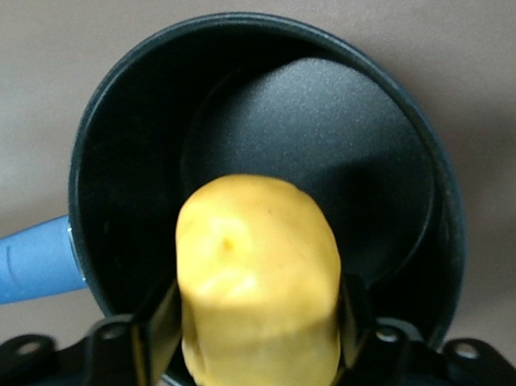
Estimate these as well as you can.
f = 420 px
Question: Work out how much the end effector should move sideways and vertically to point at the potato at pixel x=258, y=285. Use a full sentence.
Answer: The in-plane displacement between the gripper axis and the potato at pixel x=258, y=285 amounts to 0.000 meters to the left and 0.018 meters up.

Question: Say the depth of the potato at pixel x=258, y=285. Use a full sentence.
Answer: The photo places the potato at pixel x=258, y=285 at a depth of 0.132 meters.

